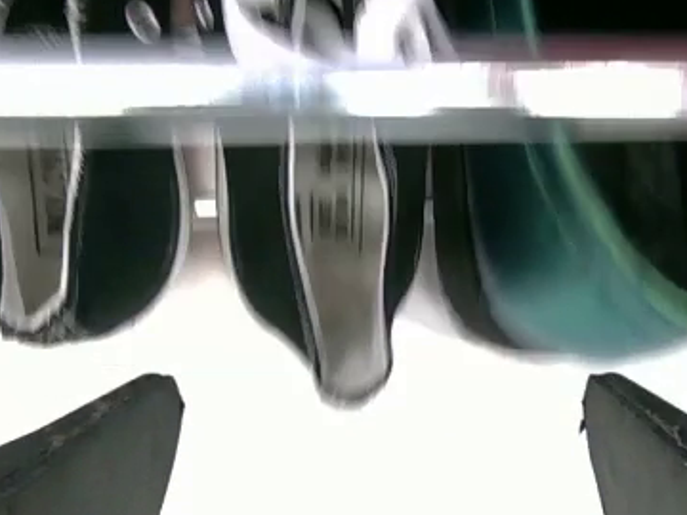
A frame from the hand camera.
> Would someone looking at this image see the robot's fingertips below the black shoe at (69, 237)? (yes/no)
Yes.
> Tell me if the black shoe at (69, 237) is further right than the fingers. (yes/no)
No.
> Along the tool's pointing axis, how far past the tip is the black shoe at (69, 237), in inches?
2.1 in from the fingertips.
